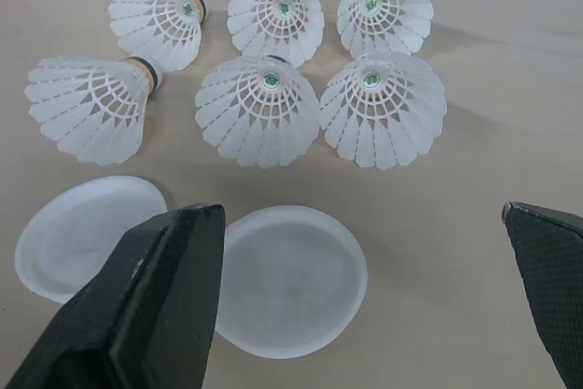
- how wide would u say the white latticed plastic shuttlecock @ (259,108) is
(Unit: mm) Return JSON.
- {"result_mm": 66}
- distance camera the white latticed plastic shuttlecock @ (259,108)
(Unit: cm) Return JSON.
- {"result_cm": 23.6}
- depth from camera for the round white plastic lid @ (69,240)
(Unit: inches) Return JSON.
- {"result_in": 7.6}
